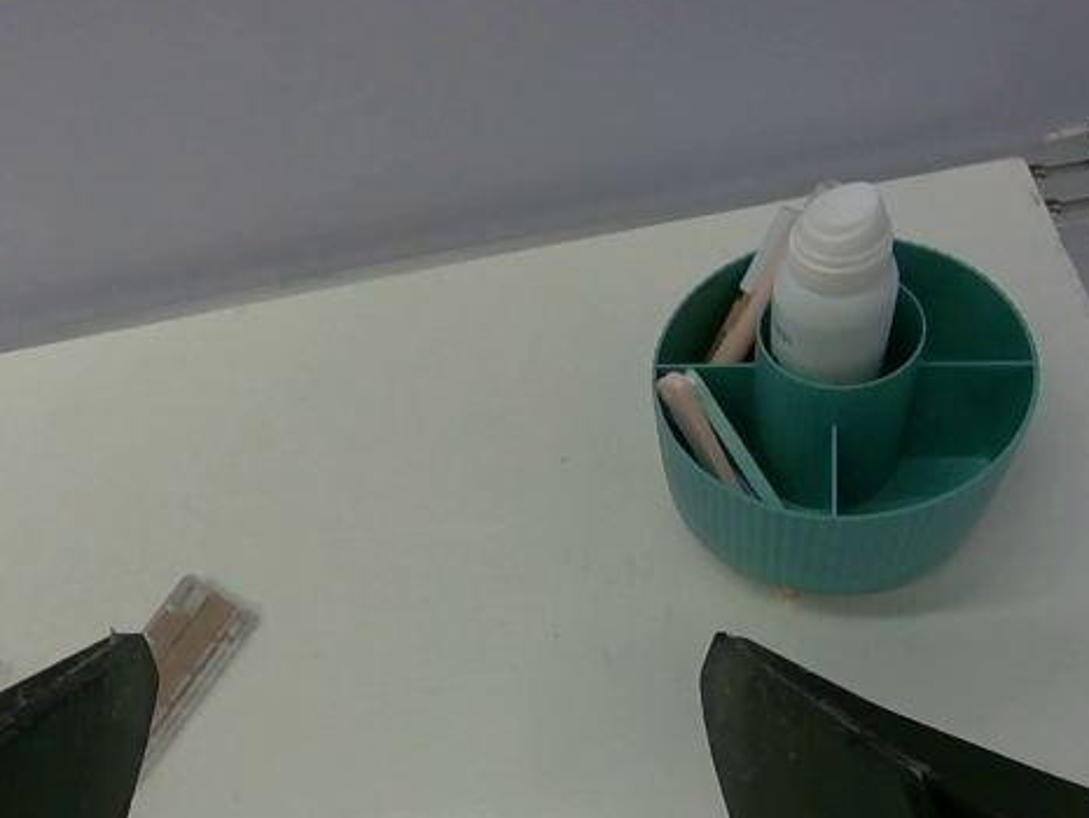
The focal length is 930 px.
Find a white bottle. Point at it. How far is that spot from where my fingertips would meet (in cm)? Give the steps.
Where the fingertips would meet: pixel (422, 653), depth ~ 14.9 cm
White bottle: pixel (837, 276), depth ~ 31.8 cm
Ahead = object depth - fingertip depth = 31.8 - 14.9 = 16.9 cm
Right of the fingertips ~ 14.5 cm
Down from the fingertips ~ -10.7 cm
Total distance = sqrt(ahead**2 + right**2 + down**2) = sqrt(16.9**2 + 14.5**2 + (-10.7)**2) = 24.7 cm
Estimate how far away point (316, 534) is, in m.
0.52
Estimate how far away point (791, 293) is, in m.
0.33
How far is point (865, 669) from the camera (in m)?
0.40
